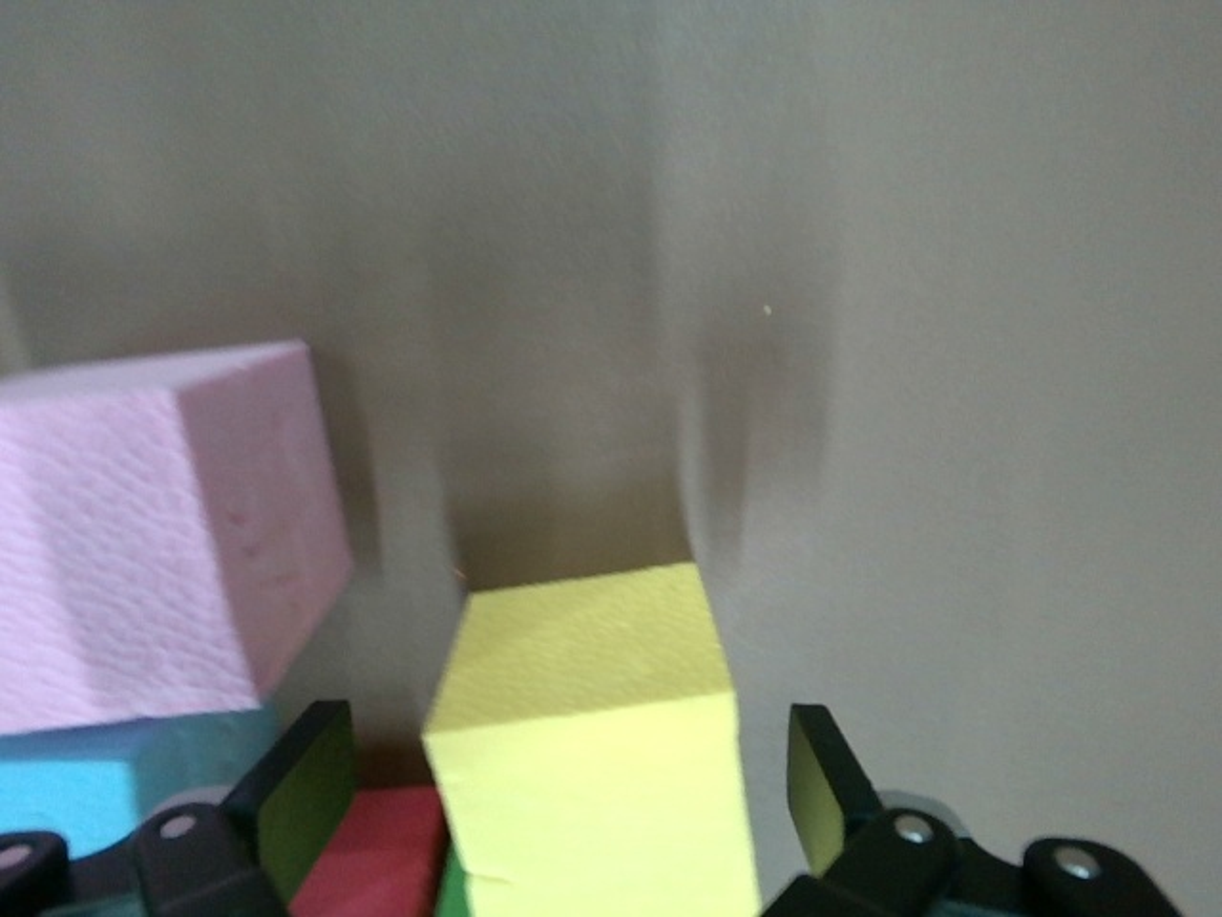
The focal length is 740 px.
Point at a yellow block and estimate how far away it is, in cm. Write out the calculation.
Pixel: (583, 726)
Edges: (434, 773), (735, 738)
Apparent size = sqrt((735 - 434)^2 + (773 - 738)^2) = 303 px
Physical size: about 5.5 cm
Distance from the camera = focal length * physical size / apparent size = 740 * 5.5 / 303 = 13.4 cm
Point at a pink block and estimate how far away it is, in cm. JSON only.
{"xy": [176, 558], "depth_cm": 12.7}
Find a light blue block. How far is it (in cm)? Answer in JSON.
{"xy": [86, 784], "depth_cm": 13.9}
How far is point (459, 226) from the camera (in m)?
0.171
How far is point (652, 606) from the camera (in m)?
0.172
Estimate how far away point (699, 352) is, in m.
0.181
